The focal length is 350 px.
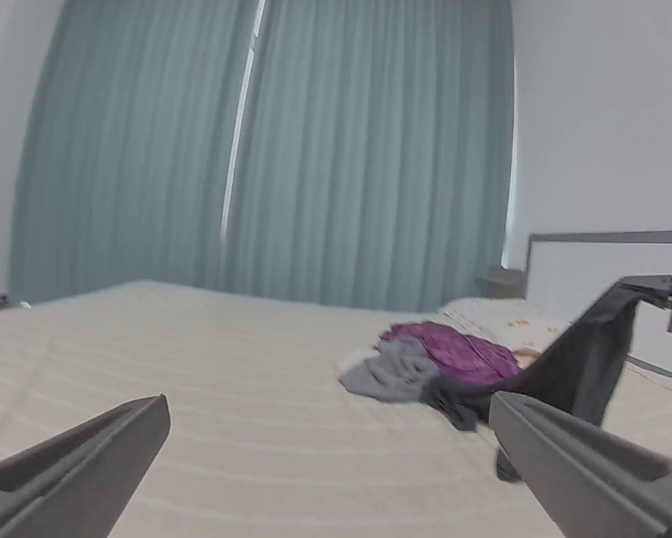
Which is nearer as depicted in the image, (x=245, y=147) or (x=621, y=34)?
(x=621, y=34)

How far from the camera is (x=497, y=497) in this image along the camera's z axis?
16.41 inches

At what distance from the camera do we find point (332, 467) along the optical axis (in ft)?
1.57

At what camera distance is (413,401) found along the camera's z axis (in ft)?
2.36

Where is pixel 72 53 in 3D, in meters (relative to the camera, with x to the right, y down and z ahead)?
(-1.879, -1.483, 1.821)

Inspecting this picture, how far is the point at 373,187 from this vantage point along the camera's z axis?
77.58 inches

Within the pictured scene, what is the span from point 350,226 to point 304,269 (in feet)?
1.18

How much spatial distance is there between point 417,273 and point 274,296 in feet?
2.76

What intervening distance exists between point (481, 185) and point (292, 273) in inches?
49.14

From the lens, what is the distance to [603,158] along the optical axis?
3.863ft

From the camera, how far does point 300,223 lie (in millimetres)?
1976

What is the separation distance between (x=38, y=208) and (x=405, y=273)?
245.0 cm

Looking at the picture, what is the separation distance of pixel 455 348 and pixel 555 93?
1514mm

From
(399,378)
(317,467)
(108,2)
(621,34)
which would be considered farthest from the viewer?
(108,2)

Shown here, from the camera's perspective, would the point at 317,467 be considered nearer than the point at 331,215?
Yes

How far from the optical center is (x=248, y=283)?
1995 mm

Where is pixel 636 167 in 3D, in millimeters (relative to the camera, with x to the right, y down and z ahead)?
(1091, -339, 998)

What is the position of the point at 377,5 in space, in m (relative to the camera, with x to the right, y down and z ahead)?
(0.273, -1.672, 1.869)

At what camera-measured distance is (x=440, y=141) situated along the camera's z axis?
1.96 meters

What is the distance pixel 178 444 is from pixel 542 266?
1673 mm

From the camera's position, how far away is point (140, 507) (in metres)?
0.33

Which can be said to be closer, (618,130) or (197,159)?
(618,130)

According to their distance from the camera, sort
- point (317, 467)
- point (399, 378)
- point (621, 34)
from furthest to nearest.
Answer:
point (621, 34) → point (399, 378) → point (317, 467)
